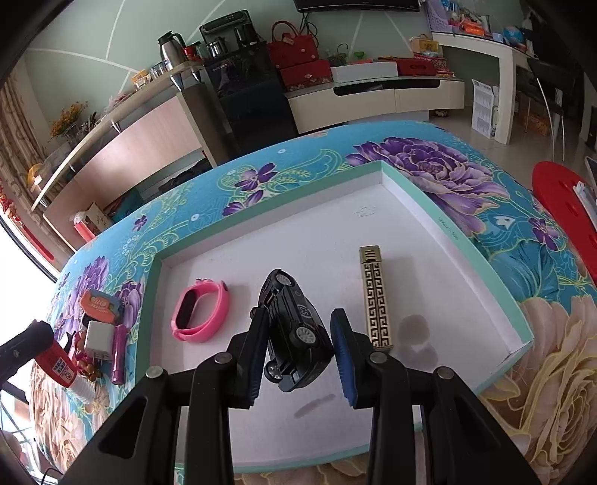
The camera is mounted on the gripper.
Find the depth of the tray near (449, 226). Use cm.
15.7 centimetres
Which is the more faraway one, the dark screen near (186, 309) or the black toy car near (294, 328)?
the dark screen
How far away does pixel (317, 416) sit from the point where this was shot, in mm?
125 millimetres
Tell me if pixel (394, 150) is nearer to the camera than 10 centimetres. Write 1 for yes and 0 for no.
0
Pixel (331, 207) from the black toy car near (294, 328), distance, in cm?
17.0 centimetres
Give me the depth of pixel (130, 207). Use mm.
1393 millimetres
